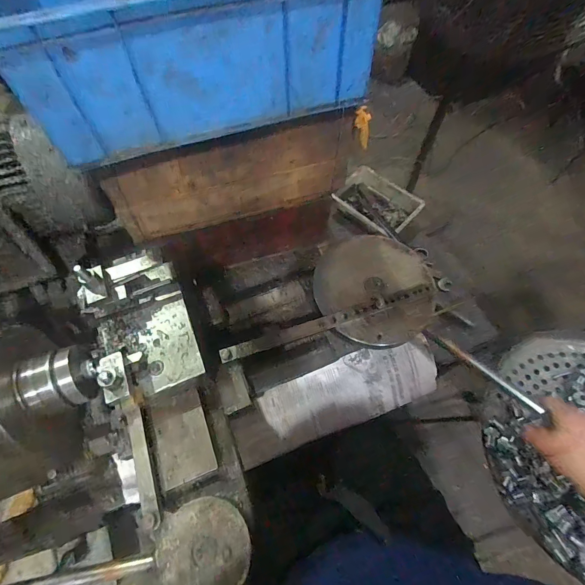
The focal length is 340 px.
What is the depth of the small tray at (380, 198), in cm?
75.0
